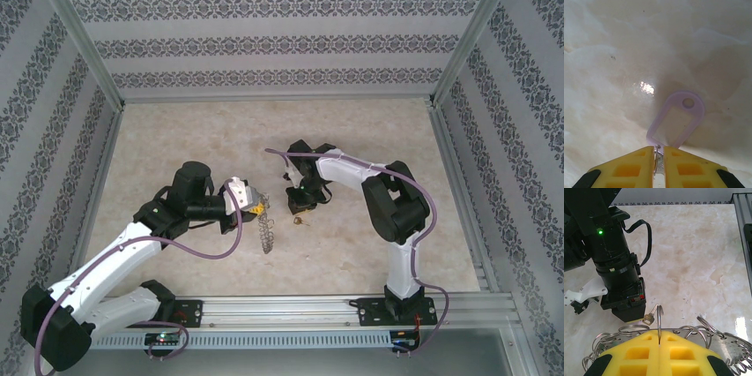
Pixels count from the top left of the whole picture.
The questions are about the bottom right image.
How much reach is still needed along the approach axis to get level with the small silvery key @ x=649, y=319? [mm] 192
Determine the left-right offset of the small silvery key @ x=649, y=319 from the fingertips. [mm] 21 to the left
